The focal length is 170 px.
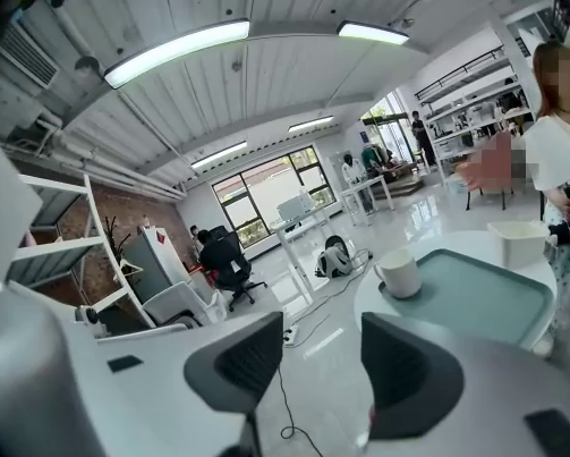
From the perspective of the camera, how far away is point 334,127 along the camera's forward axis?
4.929 metres

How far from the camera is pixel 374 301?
37.3cm

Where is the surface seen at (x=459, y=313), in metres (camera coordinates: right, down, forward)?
(0.308, 0.160, 0.193)

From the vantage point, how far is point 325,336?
1137 mm

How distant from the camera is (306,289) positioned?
1.965 meters

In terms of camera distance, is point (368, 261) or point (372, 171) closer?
point (368, 261)

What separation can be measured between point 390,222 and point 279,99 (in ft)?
9.860

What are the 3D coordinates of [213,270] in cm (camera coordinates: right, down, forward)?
(-109.1, 62.4, 254.5)

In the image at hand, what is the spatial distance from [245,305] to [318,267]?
127.4 cm

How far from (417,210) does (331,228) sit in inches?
61.64

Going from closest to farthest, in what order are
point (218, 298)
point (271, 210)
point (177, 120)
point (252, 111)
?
point (218, 298) → point (177, 120) → point (252, 111) → point (271, 210)

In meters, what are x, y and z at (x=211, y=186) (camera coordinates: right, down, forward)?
(-2.135, -1.186, 4.824)

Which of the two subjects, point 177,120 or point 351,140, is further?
point 351,140

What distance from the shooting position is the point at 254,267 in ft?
13.694

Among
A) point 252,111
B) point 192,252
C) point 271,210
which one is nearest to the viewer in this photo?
point 252,111

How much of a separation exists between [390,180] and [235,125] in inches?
177.99

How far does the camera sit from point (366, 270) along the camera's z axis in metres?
1.652

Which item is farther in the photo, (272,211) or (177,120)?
(272,211)

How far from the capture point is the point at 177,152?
2.712 m

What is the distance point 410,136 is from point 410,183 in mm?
2308

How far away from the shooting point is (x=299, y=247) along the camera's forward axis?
388.5 cm

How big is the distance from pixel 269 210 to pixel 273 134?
209.2 centimetres

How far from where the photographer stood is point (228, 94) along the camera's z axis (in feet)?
7.212
